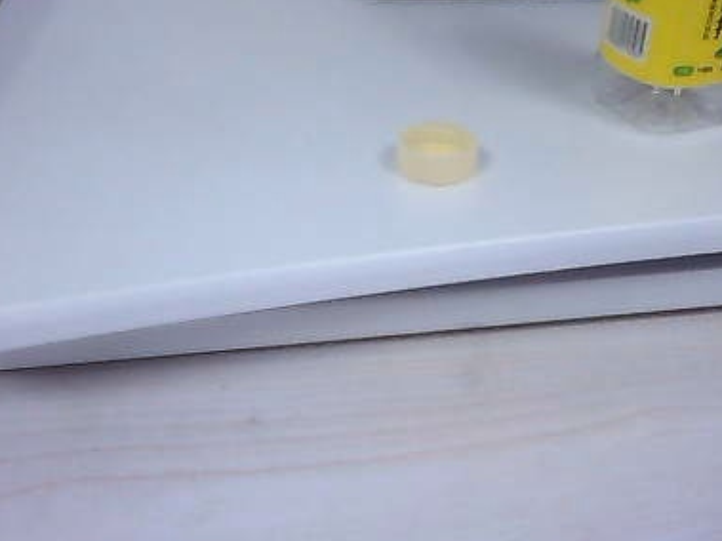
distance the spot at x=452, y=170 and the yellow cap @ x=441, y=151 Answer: 0.9 cm
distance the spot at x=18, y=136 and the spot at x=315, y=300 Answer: 15.9 cm
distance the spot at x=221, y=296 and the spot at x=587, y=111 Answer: 19.9 cm
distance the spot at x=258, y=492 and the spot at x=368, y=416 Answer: 5.0 cm
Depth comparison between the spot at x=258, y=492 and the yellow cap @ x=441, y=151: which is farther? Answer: the yellow cap @ x=441, y=151
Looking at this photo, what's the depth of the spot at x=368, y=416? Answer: 31.1 cm
